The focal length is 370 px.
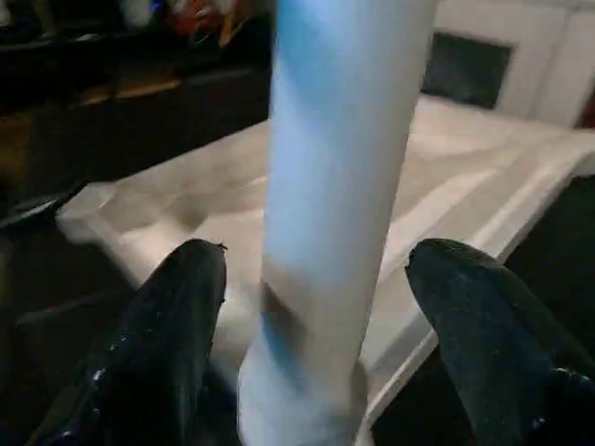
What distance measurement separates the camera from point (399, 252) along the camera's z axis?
33.0 cm

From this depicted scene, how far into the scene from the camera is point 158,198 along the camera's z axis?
0.348m

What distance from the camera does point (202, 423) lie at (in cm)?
23.1

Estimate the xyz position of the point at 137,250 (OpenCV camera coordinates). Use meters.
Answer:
(-0.129, 0.017, 0.292)

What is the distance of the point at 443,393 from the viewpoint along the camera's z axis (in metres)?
0.241

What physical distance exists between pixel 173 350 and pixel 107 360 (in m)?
0.012

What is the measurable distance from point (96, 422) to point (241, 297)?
212 mm

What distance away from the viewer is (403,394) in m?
0.235

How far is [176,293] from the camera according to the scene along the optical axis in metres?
0.071

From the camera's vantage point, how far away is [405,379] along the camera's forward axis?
23.8cm

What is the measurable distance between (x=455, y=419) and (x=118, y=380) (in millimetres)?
234

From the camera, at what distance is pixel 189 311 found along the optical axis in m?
0.073

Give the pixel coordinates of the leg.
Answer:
(338, 187)

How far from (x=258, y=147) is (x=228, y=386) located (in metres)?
0.291

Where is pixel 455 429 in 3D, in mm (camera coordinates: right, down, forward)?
(95, 123, 223)
